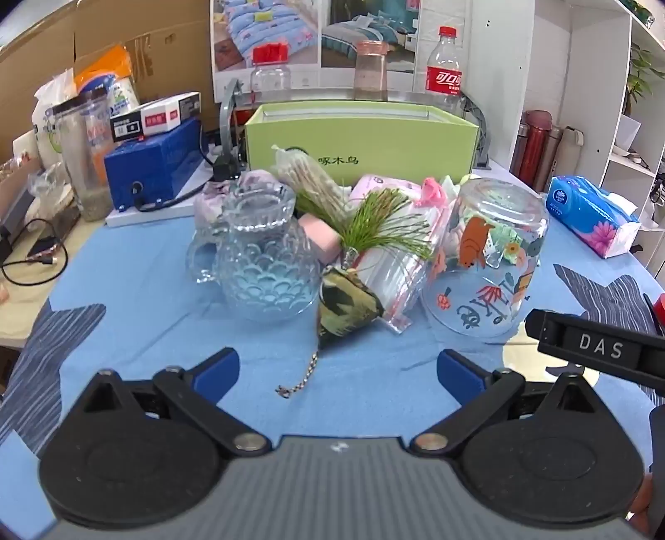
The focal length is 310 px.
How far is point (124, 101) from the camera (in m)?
0.396
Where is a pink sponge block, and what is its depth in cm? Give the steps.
Position in the image: (321, 235)
Edge pixels: (310, 214), (335, 258)
Size in the image = √((335 − 310)² + (258 − 214)²) = 51 px
True size ≈ 4.3 cm
Distance from the camera = focal length × true size ÷ size in the image = 310 × 4.3 ÷ 51 = 26.1 cm
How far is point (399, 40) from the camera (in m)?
0.476
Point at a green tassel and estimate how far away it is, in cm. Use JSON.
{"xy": [374, 224], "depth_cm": 24.4}
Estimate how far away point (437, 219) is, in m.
0.228
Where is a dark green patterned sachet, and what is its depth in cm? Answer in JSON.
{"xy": [346, 308], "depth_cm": 20.1}
